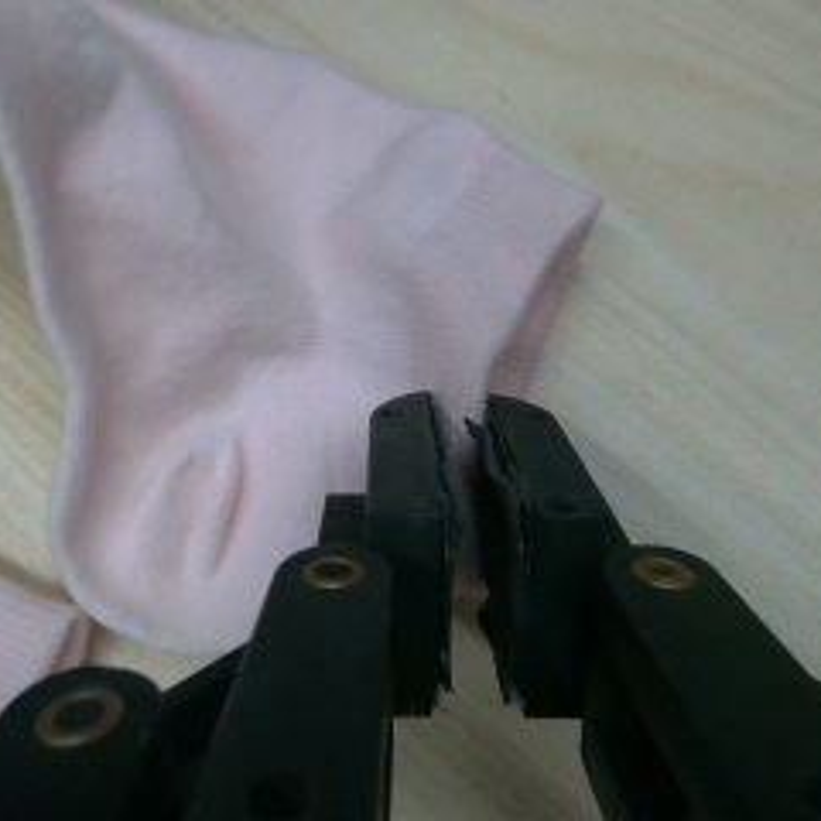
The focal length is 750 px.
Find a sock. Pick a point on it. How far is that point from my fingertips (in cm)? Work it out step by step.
Where the fingertips would meet: pixel (451, 453), depth ≈ 11.2 cm
Sock: pixel (299, 248), depth ≈ 10.7 cm
Ahead = object depth - fingertip depth = 10.7 - 11.2 = -0.5 cm
Right of the fingertips ≈ -2.2 cm
Down from the fingertips ≈ -3.0 cm
Total distance = √(ahead² + right² + down²) = √((-0.5)² + (-2.2)² + (-3.0)²) = 3.8 cm
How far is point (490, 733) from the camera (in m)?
0.107
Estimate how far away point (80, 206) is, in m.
0.105
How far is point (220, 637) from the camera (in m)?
0.091
